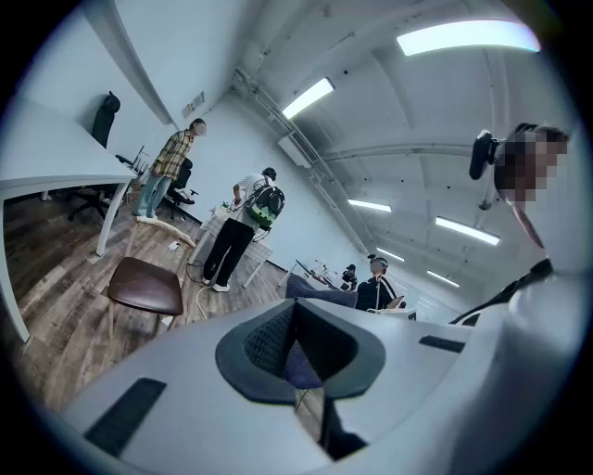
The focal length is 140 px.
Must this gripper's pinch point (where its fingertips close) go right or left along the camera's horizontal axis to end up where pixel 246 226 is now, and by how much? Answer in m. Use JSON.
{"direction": "left", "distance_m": 0.559}

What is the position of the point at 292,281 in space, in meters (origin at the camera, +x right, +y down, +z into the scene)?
(-0.002, 0.058, 0.165)

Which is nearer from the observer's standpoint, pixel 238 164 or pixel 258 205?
pixel 258 205

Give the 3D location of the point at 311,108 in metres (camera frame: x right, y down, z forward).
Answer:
(0.365, -2.613, 2.323)

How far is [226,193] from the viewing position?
3159mm

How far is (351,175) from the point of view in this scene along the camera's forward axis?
3.731 m

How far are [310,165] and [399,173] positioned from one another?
83.47 inches

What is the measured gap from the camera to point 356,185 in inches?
155.12

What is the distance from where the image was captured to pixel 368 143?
2.341 metres

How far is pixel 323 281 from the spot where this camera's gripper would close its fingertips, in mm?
2939

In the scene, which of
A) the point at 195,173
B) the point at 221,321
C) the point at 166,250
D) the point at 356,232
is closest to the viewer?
the point at 221,321

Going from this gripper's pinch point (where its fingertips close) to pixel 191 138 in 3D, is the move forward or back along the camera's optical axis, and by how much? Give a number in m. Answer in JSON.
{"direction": "forward", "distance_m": 1.329}

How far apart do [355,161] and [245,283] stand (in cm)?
364.0

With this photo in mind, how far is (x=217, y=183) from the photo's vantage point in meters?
2.990

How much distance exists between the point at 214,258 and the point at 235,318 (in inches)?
66.87

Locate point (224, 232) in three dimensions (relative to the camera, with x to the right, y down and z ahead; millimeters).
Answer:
(-811, -14, 1536)

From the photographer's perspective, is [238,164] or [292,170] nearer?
[238,164]

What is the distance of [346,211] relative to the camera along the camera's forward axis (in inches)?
183.25

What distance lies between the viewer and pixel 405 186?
2681 millimetres

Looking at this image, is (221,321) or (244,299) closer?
(221,321)

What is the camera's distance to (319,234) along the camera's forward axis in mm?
4729

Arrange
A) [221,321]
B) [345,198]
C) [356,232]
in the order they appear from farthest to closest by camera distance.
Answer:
[356,232] → [345,198] → [221,321]

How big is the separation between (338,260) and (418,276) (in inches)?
128.42

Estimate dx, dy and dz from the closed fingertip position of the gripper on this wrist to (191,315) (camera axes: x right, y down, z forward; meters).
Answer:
(-0.905, 0.666, 0.844)

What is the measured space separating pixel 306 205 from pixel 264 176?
2.765 metres

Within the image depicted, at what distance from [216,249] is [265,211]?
734 millimetres

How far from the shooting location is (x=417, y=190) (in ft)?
8.174
